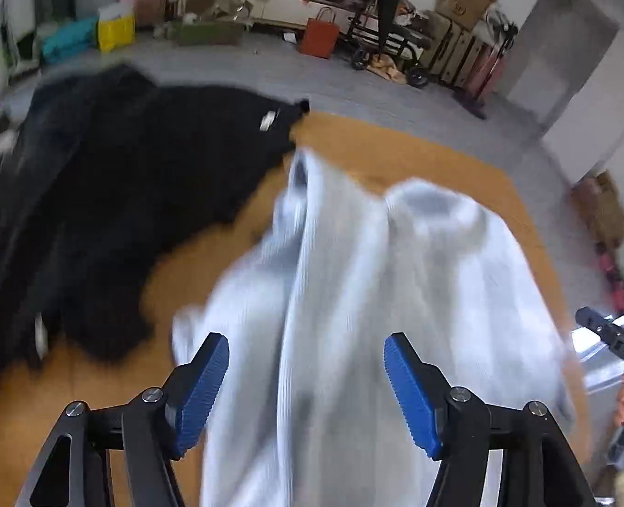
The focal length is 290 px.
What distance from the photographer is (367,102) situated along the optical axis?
156.2cm

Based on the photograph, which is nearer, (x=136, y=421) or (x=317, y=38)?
(x=136, y=421)

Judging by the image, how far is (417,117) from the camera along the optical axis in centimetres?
166.6

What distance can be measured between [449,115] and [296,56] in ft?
4.207

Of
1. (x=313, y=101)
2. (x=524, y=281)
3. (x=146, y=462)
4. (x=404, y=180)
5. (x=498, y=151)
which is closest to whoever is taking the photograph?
(x=146, y=462)

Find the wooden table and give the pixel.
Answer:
(425, 154)

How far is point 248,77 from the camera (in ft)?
4.522

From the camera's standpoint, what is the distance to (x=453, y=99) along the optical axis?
2219 millimetres

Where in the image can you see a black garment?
[92, 204]

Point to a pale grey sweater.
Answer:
(355, 293)

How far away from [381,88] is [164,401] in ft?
7.116

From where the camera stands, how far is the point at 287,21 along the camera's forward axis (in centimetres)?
176.4

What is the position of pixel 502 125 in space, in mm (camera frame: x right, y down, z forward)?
(2083, -1418, 2369)

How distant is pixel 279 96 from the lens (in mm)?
1329

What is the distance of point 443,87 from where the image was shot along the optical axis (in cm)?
233.6

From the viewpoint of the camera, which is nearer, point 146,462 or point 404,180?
point 146,462

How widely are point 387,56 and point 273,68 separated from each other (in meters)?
1.084

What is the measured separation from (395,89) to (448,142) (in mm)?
615

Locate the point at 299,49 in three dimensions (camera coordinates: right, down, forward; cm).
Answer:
(-9.2, -161.5, 182.4)

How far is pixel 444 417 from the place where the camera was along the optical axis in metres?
0.061
